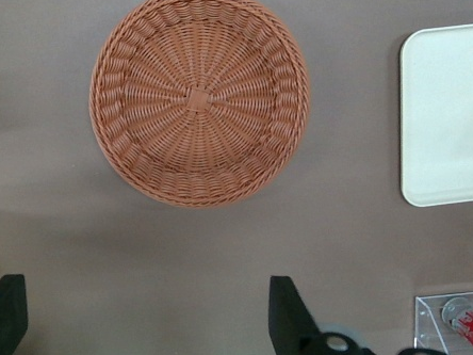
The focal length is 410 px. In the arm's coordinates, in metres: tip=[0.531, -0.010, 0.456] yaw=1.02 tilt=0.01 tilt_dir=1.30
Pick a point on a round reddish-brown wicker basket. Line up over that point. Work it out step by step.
Round reddish-brown wicker basket: at (198, 101)
Going straight down, the gripper lands at: (170, 135)
Error right in the image ≈ 0.042 m
Error up in the image ≈ 0.049 m
Image right, in the arm's axes = (cos(yaw), sin(yaw)) = (cos(1.02), sin(1.02)) = (0.523, 0.852)
Image up, in the arm's axes = (-sin(yaw), cos(yaw)) = (-0.852, 0.523)
Move = error right × image right + error up × image up = 0.042 × (0.523, 0.852) + 0.049 × (-0.852, 0.523) = (-0.020, 0.061) m
Goal = tip + move = (0.531, -0.010) + (-0.020, 0.061) = (0.511, 0.051) m
Distance to move = √((-0.020)² + 0.061²) = 0.064 m
Lined up before the move (within 0.02 m)? 0.064 ≥ 0.02, so no
